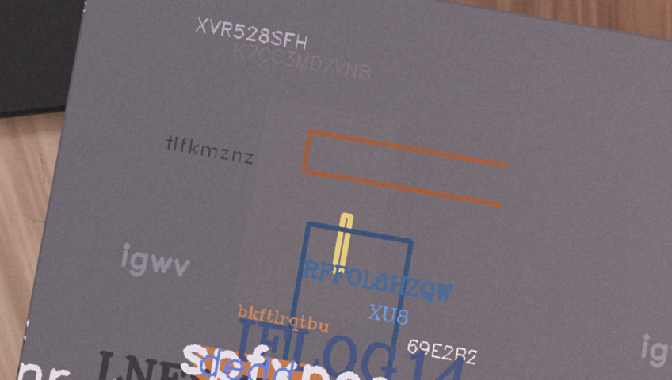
the point at 164,166 depth	40.1 cm
line length the point at 43,174 to the point at 620,96	21.2 cm
the point at 84,274 to the point at 532,8 straight line	19.8 cm
camera proximity the point at 43,174 vs the point at 620,96	the point at 620,96
d(the point at 140,131, the point at 649,377)	16.5 cm
